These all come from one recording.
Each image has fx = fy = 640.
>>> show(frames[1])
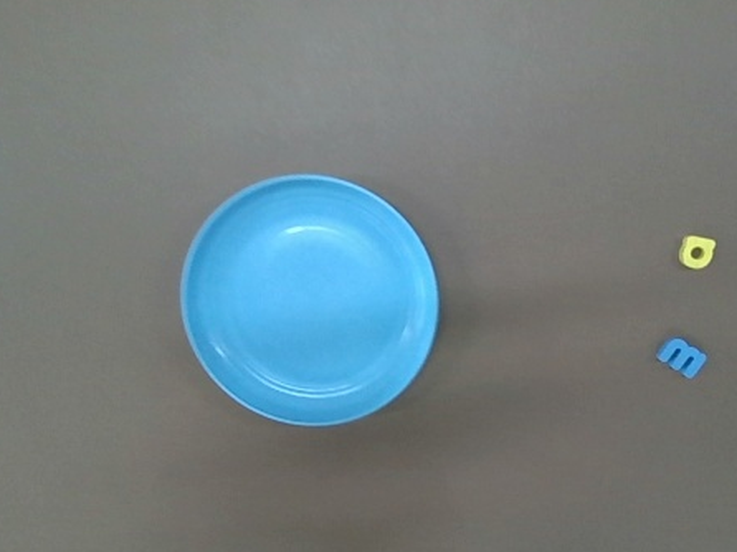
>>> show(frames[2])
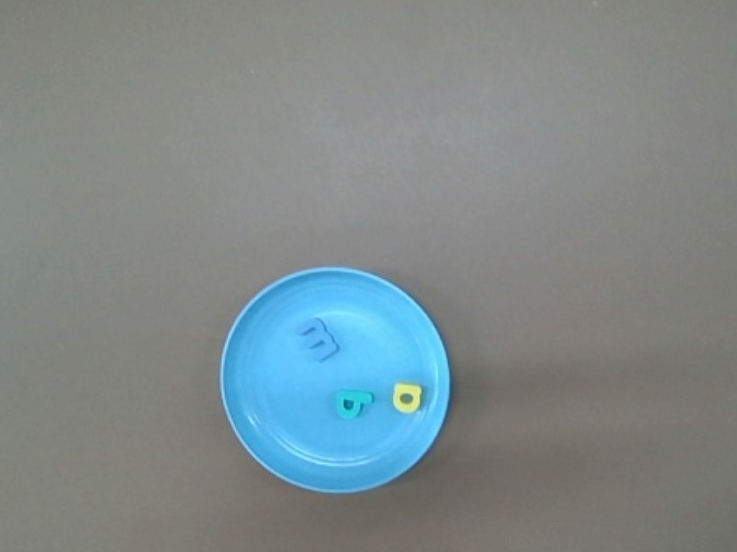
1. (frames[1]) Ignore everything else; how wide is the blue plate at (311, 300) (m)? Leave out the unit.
0.198
